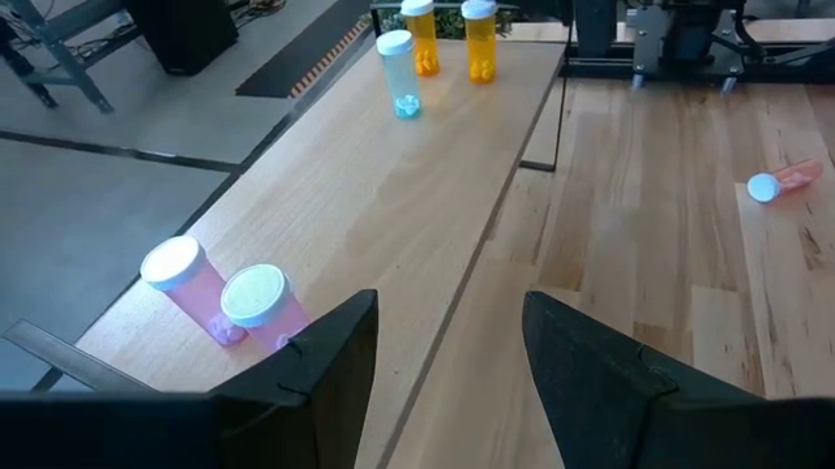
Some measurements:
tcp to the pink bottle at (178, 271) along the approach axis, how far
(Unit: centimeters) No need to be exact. I'd say 7 centimetres.
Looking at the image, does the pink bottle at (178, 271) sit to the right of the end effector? no
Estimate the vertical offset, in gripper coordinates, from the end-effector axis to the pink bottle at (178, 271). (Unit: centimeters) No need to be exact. You'd move 2 centimetres down.
